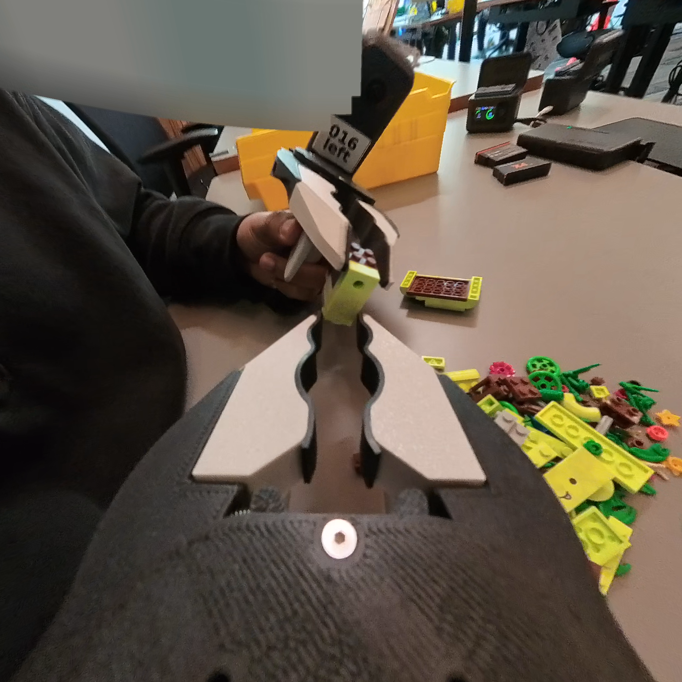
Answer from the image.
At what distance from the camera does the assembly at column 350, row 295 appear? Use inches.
around 5.3 in

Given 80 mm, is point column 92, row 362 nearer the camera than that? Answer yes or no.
no

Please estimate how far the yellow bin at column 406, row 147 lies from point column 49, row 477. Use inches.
around 19.0 in

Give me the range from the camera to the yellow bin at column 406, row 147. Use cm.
around 39.5 cm

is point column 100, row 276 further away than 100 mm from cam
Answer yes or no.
yes

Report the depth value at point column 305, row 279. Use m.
around 0.233 m

